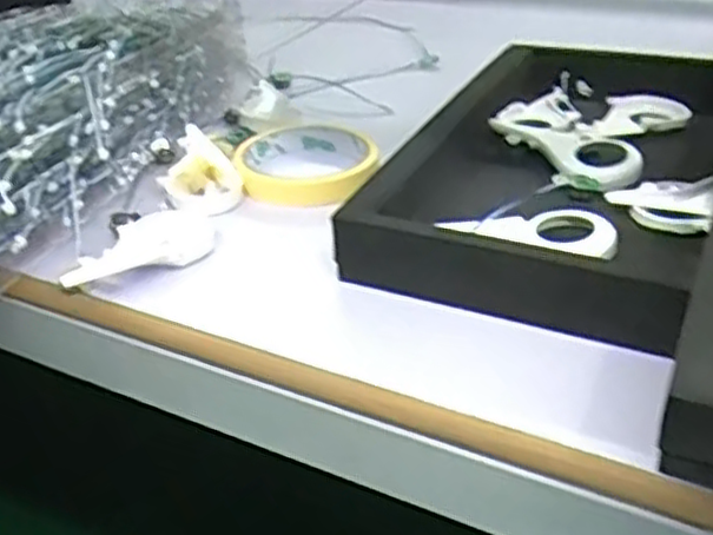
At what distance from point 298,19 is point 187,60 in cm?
25.5

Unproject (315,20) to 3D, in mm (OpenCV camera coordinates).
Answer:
(-41, -243, 806)

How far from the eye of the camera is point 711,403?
23.2 cm

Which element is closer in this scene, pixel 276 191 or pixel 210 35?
pixel 276 191

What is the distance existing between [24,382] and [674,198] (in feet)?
2.47

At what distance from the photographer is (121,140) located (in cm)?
50.7

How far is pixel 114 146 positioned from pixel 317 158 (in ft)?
0.43

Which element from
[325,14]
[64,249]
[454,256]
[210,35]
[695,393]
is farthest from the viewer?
[325,14]

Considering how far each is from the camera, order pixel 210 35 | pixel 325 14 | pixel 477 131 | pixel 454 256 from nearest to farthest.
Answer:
1. pixel 454 256
2. pixel 477 131
3. pixel 210 35
4. pixel 325 14

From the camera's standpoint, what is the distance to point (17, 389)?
3.040 feet

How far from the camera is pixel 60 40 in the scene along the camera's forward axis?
0.54 m

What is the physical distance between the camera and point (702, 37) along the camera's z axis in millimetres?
741

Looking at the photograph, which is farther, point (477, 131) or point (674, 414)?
point (477, 131)

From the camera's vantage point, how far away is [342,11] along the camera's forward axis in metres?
0.83

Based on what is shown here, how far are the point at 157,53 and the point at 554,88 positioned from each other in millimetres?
278

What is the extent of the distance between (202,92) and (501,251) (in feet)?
1.04

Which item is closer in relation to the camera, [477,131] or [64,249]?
[64,249]

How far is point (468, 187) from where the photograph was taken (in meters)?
0.48

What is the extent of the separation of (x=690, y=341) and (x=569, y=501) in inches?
3.80

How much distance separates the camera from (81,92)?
46.7 centimetres

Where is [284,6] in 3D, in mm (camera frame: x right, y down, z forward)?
(-72, -263, 824)

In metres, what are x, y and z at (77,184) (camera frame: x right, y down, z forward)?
(-0.159, -0.047, 0.461)

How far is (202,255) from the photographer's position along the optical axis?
1.428ft
